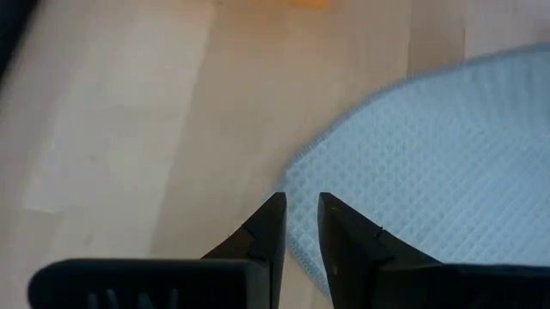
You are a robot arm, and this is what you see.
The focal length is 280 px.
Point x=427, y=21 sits 0.213 m from the camera.
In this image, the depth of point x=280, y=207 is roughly 0.088 m.
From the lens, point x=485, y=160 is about 0.194 m away.
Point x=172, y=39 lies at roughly 0.175 m from the camera.
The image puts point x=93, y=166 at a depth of 0.151 m.
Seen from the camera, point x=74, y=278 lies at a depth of 0.035 m.
